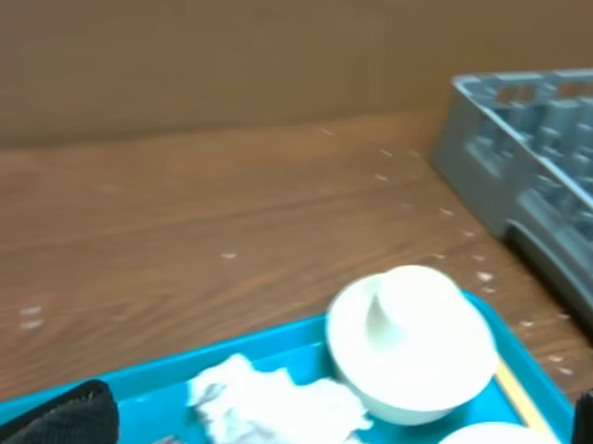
Would a small pan to the right move the teal tray located at (149, 390) closer to the edge of the picture?
Answer:
yes
Which way should the gripper drift, left or right, to steer clear of the teal tray located at (149, 390)?
Answer:
right
